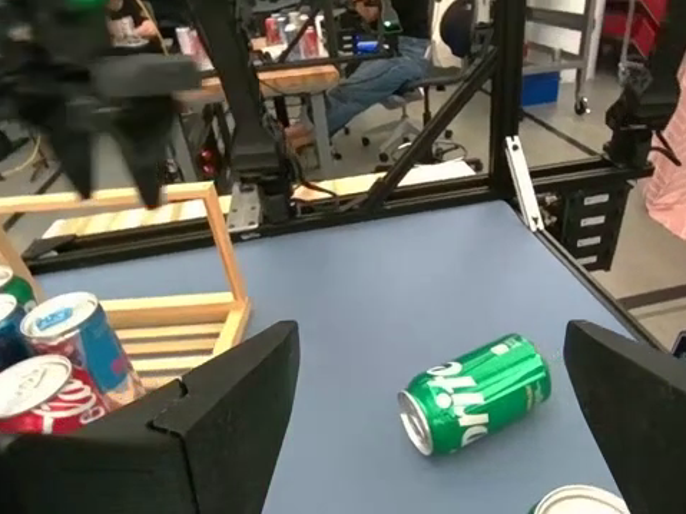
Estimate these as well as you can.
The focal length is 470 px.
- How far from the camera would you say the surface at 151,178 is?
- 0.34 metres
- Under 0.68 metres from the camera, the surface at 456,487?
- yes
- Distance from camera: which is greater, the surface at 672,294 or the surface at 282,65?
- the surface at 672,294
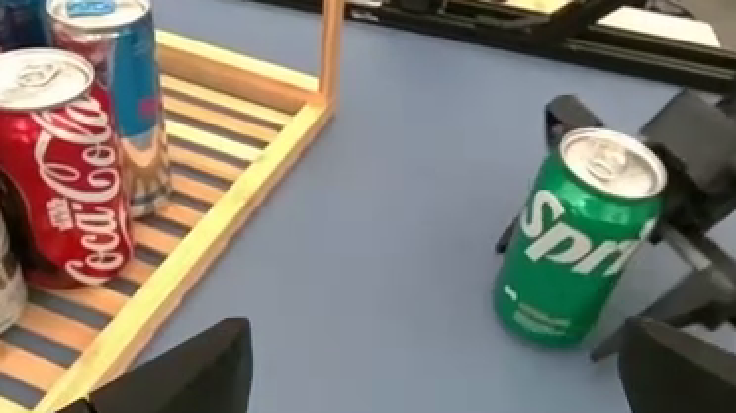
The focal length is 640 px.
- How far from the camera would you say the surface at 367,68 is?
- 0.61 metres
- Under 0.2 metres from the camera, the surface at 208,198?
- no
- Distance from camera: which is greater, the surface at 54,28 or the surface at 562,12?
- the surface at 562,12
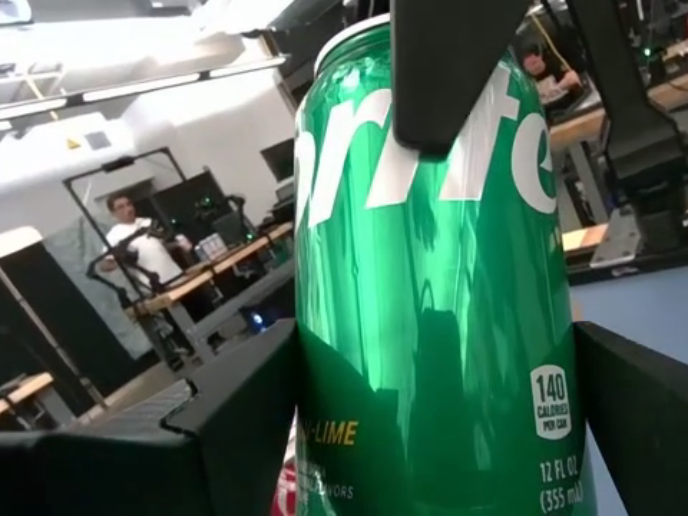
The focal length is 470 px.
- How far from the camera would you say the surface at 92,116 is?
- 4.37 metres
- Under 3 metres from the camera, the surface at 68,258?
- no
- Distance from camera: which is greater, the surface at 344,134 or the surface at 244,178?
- the surface at 244,178
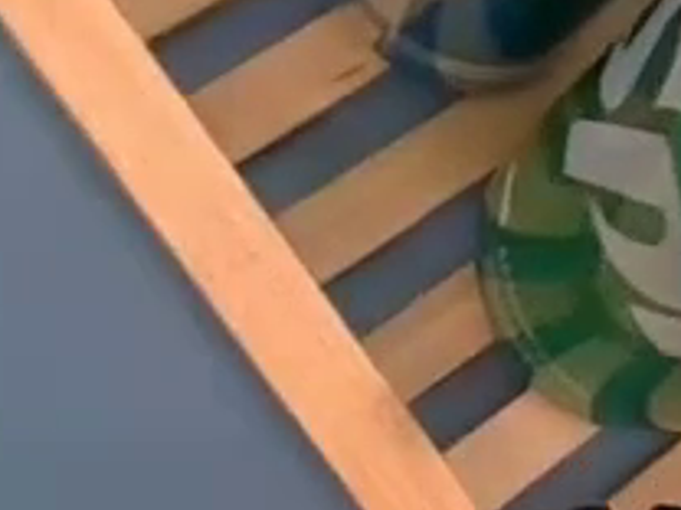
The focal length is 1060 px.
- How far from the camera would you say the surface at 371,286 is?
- 0.20 metres
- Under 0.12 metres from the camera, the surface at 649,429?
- no
